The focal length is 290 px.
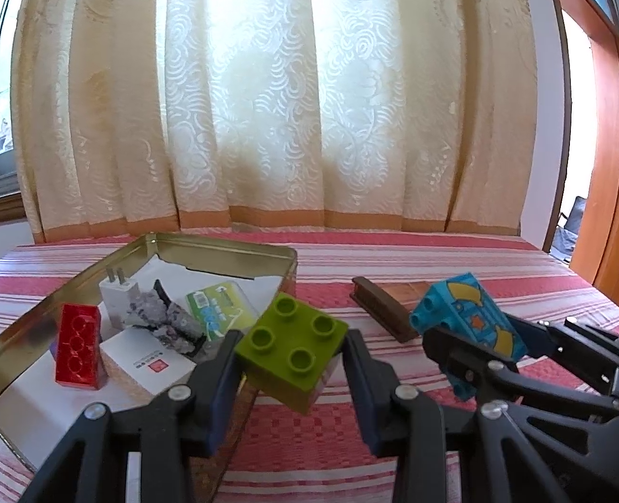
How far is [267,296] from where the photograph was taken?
0.968ft

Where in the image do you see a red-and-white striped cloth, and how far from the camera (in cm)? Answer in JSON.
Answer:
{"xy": [317, 486], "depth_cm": 12.6}

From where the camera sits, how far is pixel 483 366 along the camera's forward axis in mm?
100

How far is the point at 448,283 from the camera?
0.484ft

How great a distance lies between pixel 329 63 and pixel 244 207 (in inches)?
11.12

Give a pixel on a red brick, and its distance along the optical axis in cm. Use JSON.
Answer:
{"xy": [77, 353], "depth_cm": 15.0}

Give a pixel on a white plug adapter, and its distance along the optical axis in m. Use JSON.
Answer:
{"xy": [120, 296], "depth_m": 0.207}

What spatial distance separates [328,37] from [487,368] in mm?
489

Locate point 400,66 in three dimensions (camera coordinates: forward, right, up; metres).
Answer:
(0.387, 0.152, 0.301)

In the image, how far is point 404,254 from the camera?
0.440 meters

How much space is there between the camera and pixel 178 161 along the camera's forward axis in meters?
0.396

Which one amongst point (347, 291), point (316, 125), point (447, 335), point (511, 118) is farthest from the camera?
point (511, 118)

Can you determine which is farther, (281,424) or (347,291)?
(347,291)

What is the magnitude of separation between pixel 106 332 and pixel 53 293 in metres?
0.064

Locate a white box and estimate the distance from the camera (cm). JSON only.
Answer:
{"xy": [147, 363], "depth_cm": 16.1}

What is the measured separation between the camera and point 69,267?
12.75 inches

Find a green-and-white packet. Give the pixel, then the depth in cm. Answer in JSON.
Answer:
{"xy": [220, 310], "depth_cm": 22.5}

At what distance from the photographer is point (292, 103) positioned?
1.269ft

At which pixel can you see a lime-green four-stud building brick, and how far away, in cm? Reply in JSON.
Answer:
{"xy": [293, 352], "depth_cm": 9.1}

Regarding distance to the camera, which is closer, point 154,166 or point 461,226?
point 154,166

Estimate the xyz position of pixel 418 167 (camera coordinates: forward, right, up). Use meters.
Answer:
(0.493, 0.201, 0.155)

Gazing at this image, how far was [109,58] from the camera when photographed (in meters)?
0.296

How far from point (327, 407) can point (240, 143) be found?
398 millimetres
